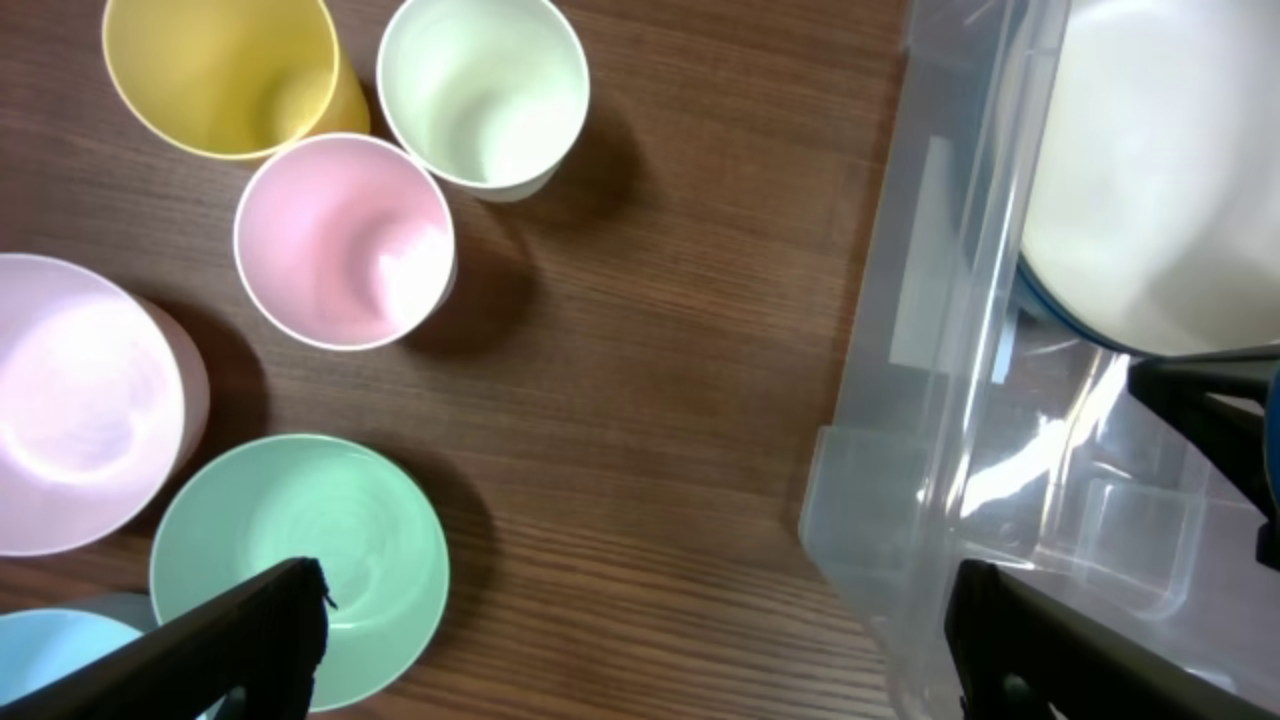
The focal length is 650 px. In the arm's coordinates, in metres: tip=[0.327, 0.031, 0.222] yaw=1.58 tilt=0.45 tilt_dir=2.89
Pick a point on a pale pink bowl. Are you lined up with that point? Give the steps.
Pale pink bowl: pixel (83, 403)
Where the gripper would land: (579, 415)
Error right in the picture ≈ -0.228 m
Error up in the picture ≈ 0.006 m
Picture right, in the arm's axes = (cos(yaw), sin(yaw)) = (cos(1.58), sin(1.58)) = (-0.009, 1.000)
Picture up, in the arm's axes = (-sin(yaw), cos(yaw)) = (-1.000, -0.009)
Move = error right · picture right + error up · picture up = -0.228 · (-0.009, 1.000) + 0.006 · (-1.000, -0.009) = (-0.004, -0.228) m
Target = tip + move = (0.327, 0.031) + (-0.004, -0.228) = (0.323, -0.197) m
Distance to move = √((-0.004)² + (-0.228)²) = 0.228 m
Lined up (within 0.02 m)? 0.228 ≥ 0.02, so no
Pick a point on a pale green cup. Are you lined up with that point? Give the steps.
Pale green cup: pixel (481, 89)
Where the gripper would land: (579, 415)
Error right in the picture ≈ -0.049 m
Error up in the picture ≈ 0.156 m
Picture right, in the arm's axes = (cos(yaw), sin(yaw)) = (cos(1.58), sin(1.58)) = (-0.009, 1.000)
Picture up, in the arm's axes = (-sin(yaw), cos(yaw)) = (-1.000, -0.009)
Move = error right · picture right + error up · picture up = -0.049 · (-0.009, 1.000) + 0.156 · (-1.000, -0.009) = (-0.156, -0.050) m
Target = tip + move = (0.327, 0.031) + (-0.156, -0.050) = (0.171, -0.019) m
Distance to move = √((-0.156)² + (-0.050)²) = 0.164 m
Lined up (within 0.02 m)? 0.164 ≥ 0.02, so no
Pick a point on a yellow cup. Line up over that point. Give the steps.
Yellow cup: pixel (221, 71)
Where the gripper would land: (579, 415)
Error right in the picture ≈ -0.153 m
Error up in the picture ≈ 0.148 m
Picture right, in the arm's axes = (cos(yaw), sin(yaw)) = (cos(1.58), sin(1.58)) = (-0.009, 1.000)
Picture up, in the arm's axes = (-sin(yaw), cos(yaw)) = (-1.000, -0.009)
Move = error right · picture right + error up · picture up = -0.153 · (-0.009, 1.000) + 0.148 · (-1.000, -0.009) = (-0.147, -0.154) m
Target = tip + move = (0.327, 0.031) + (-0.147, -0.154) = (0.180, -0.123) m
Distance to move = √((-0.147)² + (-0.154)²) = 0.213 m
Lined up to begin with (within 0.02 m)? 0.213 ≥ 0.02, so no
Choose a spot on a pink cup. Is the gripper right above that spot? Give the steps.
Pink cup: pixel (345, 241)
Where the gripper would land: (579, 415)
Error right in the picture ≈ -0.111 m
Error up in the picture ≈ 0.083 m
Picture right, in the arm's axes = (cos(yaw), sin(yaw)) = (cos(1.58), sin(1.58)) = (-0.009, 1.000)
Picture up, in the arm's axes = (-sin(yaw), cos(yaw)) = (-1.000, -0.009)
Move = error right · picture right + error up · picture up = -0.111 · (-0.009, 1.000) + 0.083 · (-1.000, -0.009) = (-0.082, -0.112) m
Target = tip + move = (0.327, 0.031) + (-0.082, -0.112) = (0.245, -0.081) m
Distance to move = √((-0.082)² + (-0.112)²) = 0.139 m
Lined up (within 0.02 m)? 0.139 ≥ 0.02, so no
